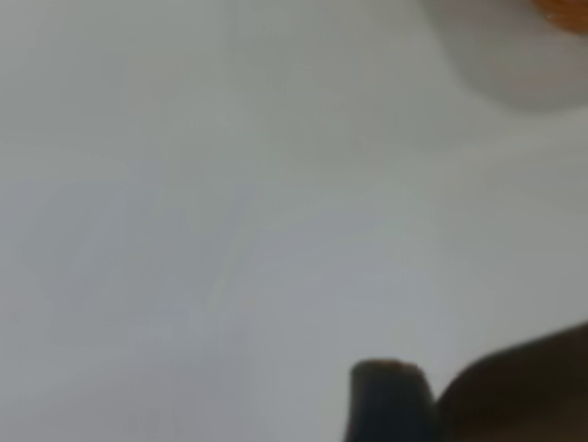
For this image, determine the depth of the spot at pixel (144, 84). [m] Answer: The camera is 0.54 metres from the spot at pixel (144, 84).
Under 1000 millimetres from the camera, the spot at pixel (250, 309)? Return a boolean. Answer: True
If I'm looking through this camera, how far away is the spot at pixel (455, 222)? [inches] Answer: The depth is 21 inches.
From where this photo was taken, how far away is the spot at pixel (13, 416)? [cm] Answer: It's about 51 centimetres away.
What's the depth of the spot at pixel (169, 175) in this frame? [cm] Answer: 53 centimetres, roughly.
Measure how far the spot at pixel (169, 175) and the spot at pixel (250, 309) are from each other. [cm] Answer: roughly 7 centimetres
